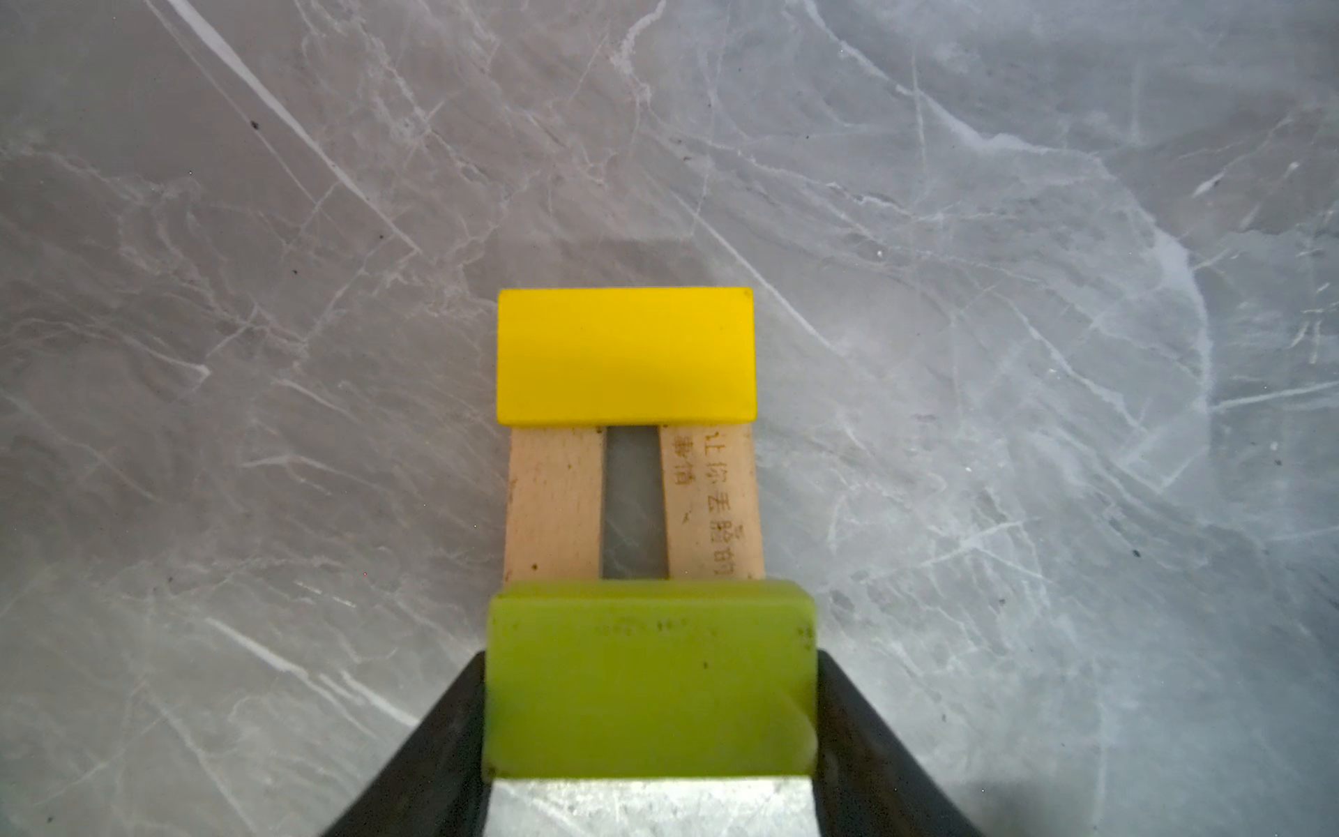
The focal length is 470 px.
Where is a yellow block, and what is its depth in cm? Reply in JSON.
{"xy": [625, 354], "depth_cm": 11.1}
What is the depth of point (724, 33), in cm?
14.7
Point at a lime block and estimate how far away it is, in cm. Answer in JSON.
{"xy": [649, 696], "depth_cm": 8.4}
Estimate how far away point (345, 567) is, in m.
0.134
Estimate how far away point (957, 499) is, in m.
0.137
